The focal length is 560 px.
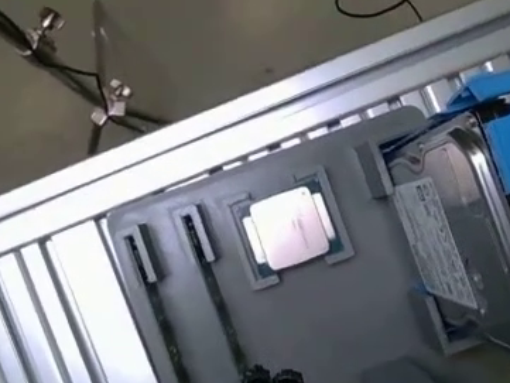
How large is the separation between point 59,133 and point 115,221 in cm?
90.0

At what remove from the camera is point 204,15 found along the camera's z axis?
1191mm

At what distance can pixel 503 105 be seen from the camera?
200 mm

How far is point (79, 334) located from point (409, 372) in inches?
7.89

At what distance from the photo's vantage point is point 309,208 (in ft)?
1.079

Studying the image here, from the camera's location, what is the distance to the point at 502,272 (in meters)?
0.205

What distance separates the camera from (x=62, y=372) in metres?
0.339

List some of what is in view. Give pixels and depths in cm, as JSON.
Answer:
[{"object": "ram", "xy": [221, 306], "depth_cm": 33.7}]

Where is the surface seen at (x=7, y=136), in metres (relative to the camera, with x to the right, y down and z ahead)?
(-0.528, -0.117, 1.167)

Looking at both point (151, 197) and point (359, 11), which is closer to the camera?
point (151, 197)

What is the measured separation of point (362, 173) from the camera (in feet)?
1.124

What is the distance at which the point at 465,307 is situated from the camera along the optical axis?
259 millimetres

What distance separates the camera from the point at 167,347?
335 millimetres

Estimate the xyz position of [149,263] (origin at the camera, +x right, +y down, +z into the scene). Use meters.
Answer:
(-0.062, 0.042, 0.322)

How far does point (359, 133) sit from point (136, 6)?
38.36 inches

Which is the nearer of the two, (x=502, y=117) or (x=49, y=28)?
(x=502, y=117)

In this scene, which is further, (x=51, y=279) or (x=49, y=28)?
(x=49, y=28)

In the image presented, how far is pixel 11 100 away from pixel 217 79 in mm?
442
